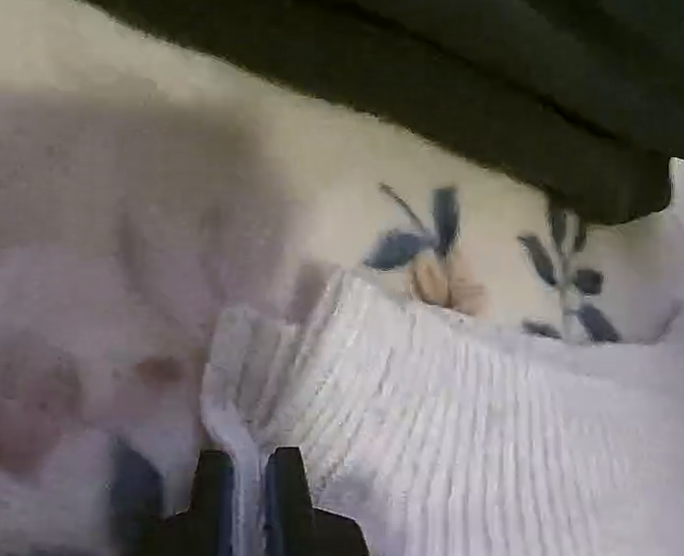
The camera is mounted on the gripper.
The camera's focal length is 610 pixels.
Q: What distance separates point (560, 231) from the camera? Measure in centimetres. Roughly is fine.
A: Estimated at 21 cm.
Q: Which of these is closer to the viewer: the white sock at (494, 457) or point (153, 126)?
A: Point (153, 126) is closer.
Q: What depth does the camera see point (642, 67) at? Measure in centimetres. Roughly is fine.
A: Approximately 20 cm.
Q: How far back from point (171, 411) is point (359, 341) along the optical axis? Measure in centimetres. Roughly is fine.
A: 3 cm, approximately.
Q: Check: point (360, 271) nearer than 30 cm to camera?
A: Yes.
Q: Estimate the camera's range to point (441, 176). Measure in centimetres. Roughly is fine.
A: The camera is 18 cm from point (441, 176).
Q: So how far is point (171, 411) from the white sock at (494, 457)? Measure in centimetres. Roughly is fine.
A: Estimated: 9 cm.
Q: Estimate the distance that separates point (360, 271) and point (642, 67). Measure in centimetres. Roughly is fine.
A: I get 15 cm.
